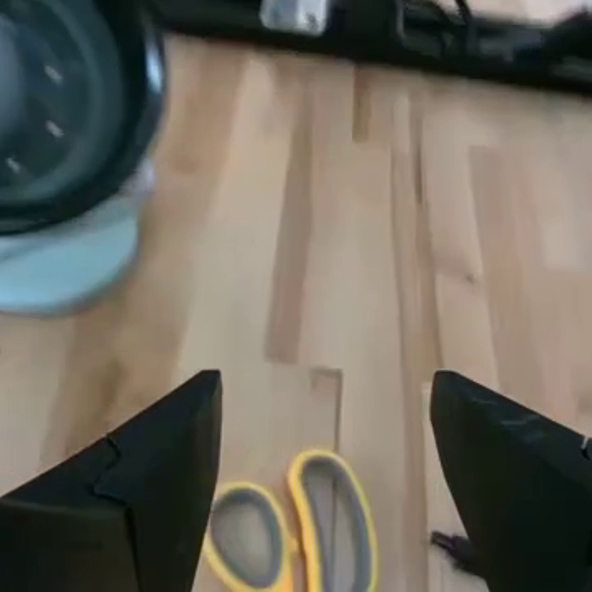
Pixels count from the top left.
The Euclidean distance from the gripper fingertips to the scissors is 15.4 cm.
